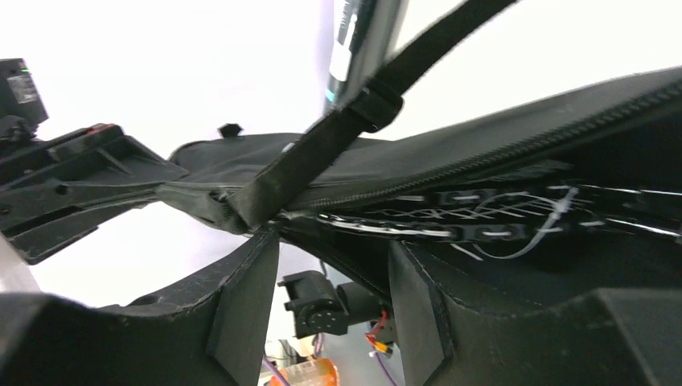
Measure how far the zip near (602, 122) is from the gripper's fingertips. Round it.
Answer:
roughly 0.10 metres
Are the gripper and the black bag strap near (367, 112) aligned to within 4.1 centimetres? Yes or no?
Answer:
no
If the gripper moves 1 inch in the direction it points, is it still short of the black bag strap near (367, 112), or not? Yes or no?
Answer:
no
